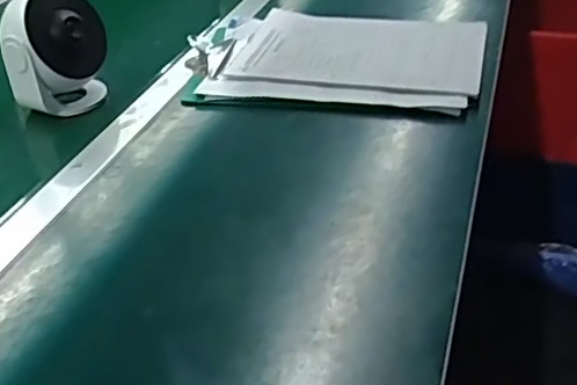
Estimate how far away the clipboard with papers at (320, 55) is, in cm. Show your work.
Edges: (190, 45), (483, 64)
Physical span ≈ 36.6 cm
Span in pixels = √((483 - 190)² + (64 - 45)²) = 294 px
Focal length ≈ 650 px
Distance = focal length × physical span / span in pixels = 650 × 36.6 / 294 = 80.9 cm
